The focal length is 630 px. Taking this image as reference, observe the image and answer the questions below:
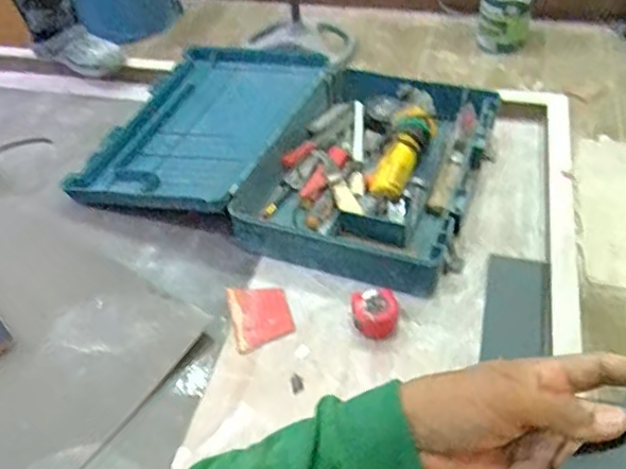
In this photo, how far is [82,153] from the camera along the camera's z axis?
4.184 feet

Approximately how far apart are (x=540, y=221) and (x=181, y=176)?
2.010ft

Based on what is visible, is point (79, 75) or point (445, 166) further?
point (79, 75)

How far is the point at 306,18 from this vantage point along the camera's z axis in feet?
7.615

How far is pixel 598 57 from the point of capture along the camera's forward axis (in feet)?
7.073

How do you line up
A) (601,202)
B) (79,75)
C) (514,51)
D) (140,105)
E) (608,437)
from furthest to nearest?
(514,51) → (601,202) → (79,75) → (140,105) → (608,437)

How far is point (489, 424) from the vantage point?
0.382 metres

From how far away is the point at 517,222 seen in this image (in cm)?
105.9

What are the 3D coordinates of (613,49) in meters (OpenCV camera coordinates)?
(1.040, -0.640, 2.183)

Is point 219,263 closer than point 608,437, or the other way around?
point 608,437

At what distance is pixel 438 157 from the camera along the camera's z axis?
1119 mm

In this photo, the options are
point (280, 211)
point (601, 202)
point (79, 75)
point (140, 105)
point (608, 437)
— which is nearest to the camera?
point (608, 437)

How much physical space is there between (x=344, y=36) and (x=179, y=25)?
0.703 m

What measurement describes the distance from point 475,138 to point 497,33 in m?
1.233

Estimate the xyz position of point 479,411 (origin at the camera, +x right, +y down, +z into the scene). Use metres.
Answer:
(0.101, 0.107, 0.383)

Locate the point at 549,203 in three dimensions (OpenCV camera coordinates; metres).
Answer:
(0.389, -0.052, 1.040)

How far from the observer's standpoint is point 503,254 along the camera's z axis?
39.10 inches

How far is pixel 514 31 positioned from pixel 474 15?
24.8 cm

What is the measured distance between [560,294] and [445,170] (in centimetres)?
31.6

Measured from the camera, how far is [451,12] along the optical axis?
236.6 centimetres

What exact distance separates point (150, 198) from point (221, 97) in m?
0.358

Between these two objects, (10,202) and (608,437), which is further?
(10,202)

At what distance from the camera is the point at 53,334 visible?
0.912 meters
